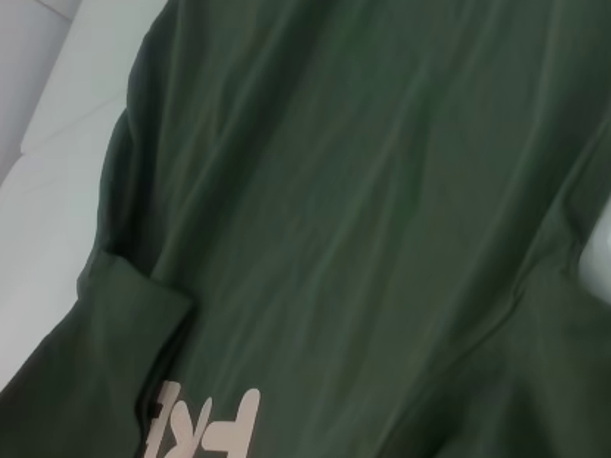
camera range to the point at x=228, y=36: 61.6 centimeters
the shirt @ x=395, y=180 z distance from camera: 37.8 centimeters
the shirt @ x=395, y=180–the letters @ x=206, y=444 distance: 14.6 centimeters
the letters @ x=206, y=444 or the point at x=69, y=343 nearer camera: The letters @ x=206, y=444
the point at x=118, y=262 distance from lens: 52.2 centimeters
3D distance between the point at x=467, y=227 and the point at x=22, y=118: 79.3 centimeters
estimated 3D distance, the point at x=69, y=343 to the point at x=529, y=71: 30.8 centimeters
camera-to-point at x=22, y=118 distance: 101.5 centimeters
